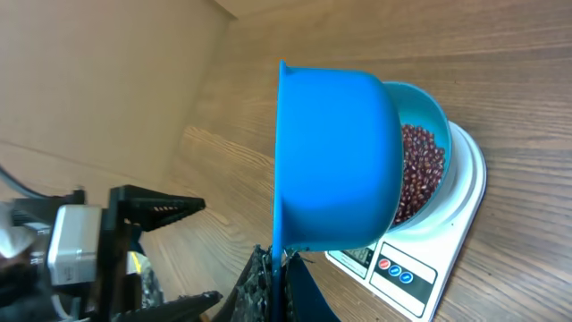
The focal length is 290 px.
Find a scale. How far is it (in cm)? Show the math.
Pixel: (399, 268)
Edges: (372, 292), (485, 172)
Span in the image = √((485 - 372)² + (292 - 172)²) = 165 px
Physical span ≈ 18.5 cm
Depth = focal length · physical span / span in the image = 290 · 18.5 / 165 = 32.5 cm
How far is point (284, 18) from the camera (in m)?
0.72
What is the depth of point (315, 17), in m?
0.63
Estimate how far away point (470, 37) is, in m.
0.37
